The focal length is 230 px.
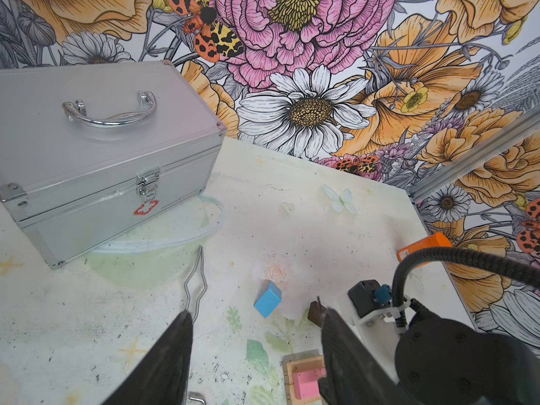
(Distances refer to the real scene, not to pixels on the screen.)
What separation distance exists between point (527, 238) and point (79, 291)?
981 millimetres

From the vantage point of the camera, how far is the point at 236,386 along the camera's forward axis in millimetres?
321

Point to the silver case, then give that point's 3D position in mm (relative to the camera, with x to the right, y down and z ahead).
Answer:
[83, 147], at (-193, -53, 224)

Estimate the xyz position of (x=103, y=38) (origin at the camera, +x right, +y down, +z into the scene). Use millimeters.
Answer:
(-302, -277, 386)

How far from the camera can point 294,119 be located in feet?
1.872

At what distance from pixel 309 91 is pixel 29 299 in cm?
57.3

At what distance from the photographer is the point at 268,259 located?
0.446 meters

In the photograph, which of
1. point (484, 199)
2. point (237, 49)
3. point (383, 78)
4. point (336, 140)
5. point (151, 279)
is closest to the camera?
point (151, 279)

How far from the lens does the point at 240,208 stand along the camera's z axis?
0.476 metres

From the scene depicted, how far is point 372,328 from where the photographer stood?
25.1 cm

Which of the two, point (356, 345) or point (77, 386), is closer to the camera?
point (356, 345)

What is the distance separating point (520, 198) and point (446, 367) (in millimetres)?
762

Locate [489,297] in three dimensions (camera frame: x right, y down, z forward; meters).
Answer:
(0.616, 0.250, 0.681)

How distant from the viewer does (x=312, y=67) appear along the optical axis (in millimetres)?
471

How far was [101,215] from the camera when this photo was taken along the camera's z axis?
0.903 ft

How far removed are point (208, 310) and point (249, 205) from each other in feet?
0.695

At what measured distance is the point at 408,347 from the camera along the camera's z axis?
0.569ft

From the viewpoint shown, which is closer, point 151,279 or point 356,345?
point 356,345
